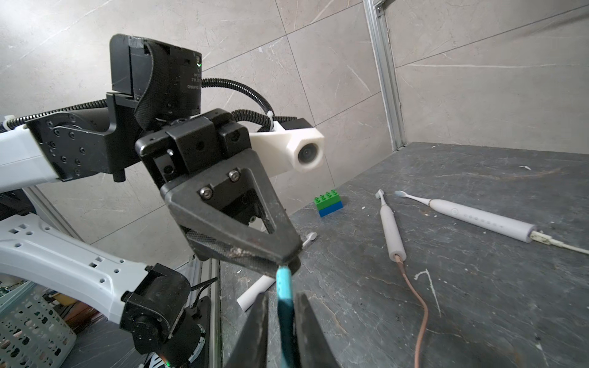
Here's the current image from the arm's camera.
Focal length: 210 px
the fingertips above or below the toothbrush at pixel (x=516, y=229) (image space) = below
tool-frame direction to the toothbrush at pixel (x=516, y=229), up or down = down
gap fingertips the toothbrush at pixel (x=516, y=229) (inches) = 14.6
